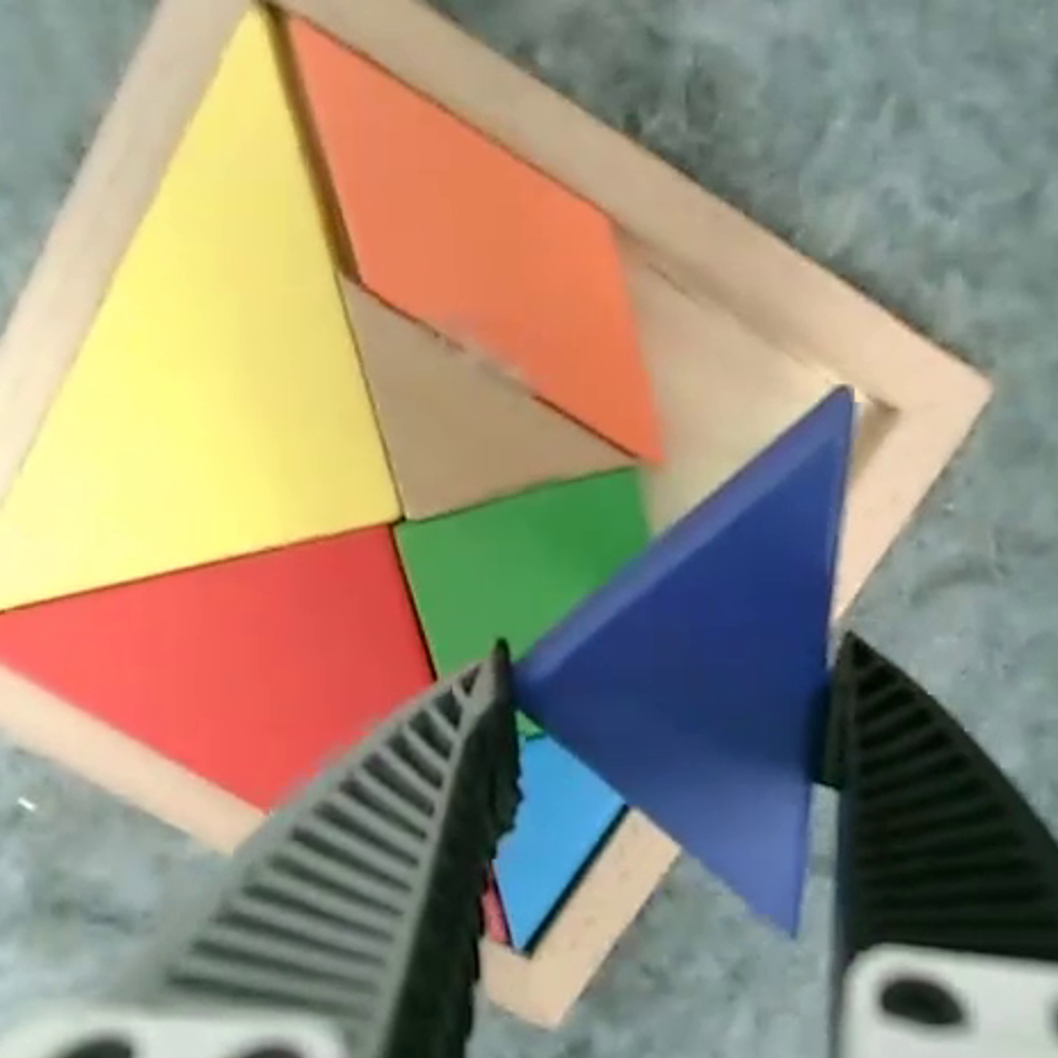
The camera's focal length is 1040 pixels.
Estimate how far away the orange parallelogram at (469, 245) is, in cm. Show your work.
Real size ≈ 2.2 cm
Edges: (423, 318), (523, 162)
Size in pixels = √((523 − 423)² + (318 − 162)²) = 185 px
Distance = focal length × real size / size in pixels = 1040 × 2.2 / 185 = 12.4 cm
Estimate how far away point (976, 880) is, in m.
0.089
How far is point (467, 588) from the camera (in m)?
0.142
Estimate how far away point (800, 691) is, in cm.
11.6
